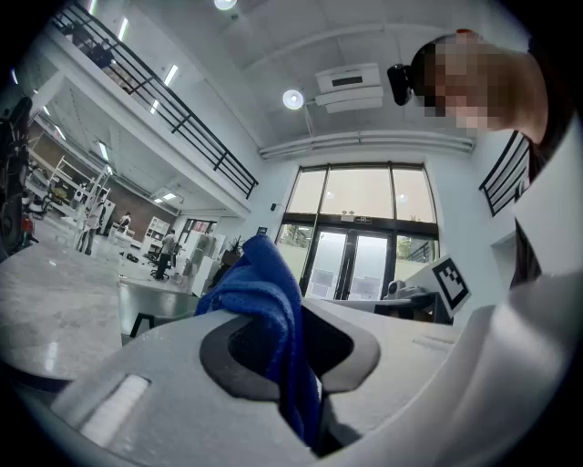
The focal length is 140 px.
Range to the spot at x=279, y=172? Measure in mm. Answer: It's about 4139 mm away.
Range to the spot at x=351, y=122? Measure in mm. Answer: It's about 3060 mm away.
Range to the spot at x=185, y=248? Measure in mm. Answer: It's about 4509 mm away.
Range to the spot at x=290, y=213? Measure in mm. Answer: It's about 3591 mm away.
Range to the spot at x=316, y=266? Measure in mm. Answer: It's about 2825 mm away.
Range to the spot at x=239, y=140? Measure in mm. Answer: It's about 3604 mm away.
